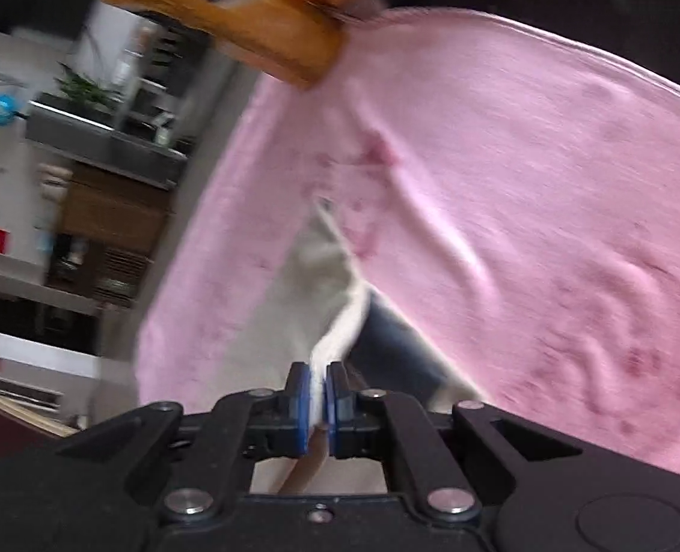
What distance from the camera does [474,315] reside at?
0.721 feet

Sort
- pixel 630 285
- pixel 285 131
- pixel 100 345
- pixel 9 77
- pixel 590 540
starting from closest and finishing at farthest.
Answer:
pixel 590 540, pixel 630 285, pixel 285 131, pixel 9 77, pixel 100 345

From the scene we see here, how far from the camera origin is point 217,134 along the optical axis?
207.0cm

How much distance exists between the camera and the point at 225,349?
45.0cm

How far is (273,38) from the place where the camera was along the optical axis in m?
0.39

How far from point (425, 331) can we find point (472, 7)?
0.759ft

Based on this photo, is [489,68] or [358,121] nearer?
[489,68]

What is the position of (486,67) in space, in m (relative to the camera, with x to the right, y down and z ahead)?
(0.092, -0.130, 0.249)

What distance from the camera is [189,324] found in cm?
55.7

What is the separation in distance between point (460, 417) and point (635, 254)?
0.418 feet

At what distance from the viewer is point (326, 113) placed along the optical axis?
0.40 m

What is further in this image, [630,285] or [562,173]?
[562,173]

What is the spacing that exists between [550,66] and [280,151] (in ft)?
1.02

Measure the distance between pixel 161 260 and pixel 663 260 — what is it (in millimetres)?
2427

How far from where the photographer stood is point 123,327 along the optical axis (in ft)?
9.27

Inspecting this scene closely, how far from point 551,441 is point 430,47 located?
30.1 cm

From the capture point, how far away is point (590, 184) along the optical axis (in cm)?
18.1

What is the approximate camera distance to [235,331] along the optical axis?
0.43 m

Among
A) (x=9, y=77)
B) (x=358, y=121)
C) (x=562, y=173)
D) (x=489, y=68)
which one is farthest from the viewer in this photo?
(x=9, y=77)

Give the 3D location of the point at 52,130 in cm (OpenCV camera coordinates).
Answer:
(-150.6, -76.8, 192.2)

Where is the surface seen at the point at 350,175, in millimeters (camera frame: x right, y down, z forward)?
(9, -78, 341)

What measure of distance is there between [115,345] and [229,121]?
6.380 feet
